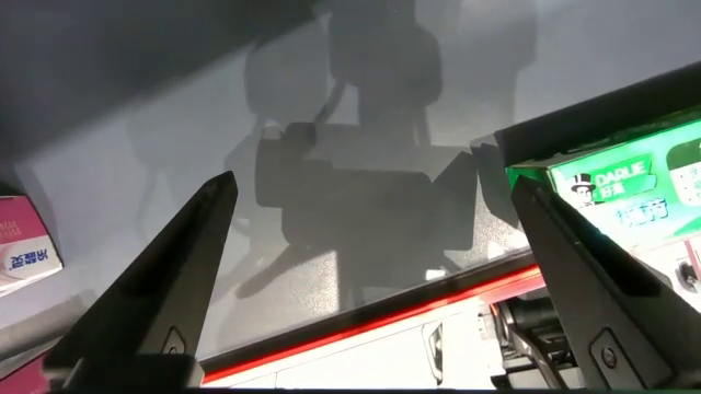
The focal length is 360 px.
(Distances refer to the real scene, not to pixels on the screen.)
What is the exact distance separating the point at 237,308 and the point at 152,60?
12.5 centimetres

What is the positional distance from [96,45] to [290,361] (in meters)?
0.176

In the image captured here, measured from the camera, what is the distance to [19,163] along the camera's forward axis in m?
0.180

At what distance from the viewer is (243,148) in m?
0.164

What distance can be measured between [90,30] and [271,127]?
96 millimetres

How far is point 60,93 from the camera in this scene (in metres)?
0.172

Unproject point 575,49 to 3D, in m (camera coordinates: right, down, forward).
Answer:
(0.090, -0.062, 0.142)

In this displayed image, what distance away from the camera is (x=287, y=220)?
16.8 cm

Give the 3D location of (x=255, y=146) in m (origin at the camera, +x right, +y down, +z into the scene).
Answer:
(-0.043, -0.027, 0.164)

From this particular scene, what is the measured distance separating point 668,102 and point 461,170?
84mm

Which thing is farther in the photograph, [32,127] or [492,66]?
[32,127]

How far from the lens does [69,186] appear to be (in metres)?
0.178

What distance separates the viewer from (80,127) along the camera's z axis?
0.568 ft

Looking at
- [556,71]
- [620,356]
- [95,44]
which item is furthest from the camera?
[95,44]

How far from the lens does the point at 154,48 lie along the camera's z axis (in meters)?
0.163

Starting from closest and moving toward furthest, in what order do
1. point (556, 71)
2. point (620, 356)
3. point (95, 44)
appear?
1. point (620, 356)
2. point (556, 71)
3. point (95, 44)

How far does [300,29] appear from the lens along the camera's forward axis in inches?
6.07

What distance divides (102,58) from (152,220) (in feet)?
0.259

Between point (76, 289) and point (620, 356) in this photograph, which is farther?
point (76, 289)

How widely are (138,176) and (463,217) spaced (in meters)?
0.155

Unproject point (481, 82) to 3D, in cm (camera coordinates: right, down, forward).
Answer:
(5.5, -5.1, 14.8)

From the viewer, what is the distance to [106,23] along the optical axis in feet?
0.535

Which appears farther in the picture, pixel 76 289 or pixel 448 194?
pixel 76 289
